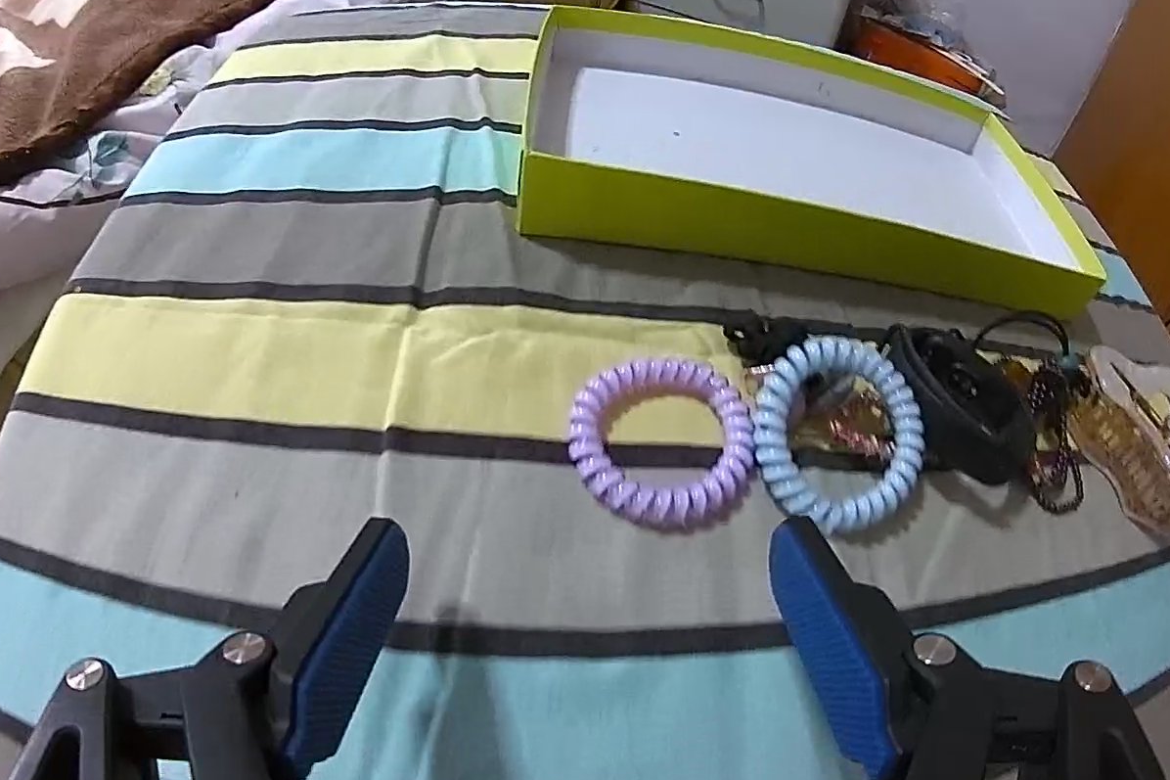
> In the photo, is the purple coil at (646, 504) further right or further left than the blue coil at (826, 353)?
left
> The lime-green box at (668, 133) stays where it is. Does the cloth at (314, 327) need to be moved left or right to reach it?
right
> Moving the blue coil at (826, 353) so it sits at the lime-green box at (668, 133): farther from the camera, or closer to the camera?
farther
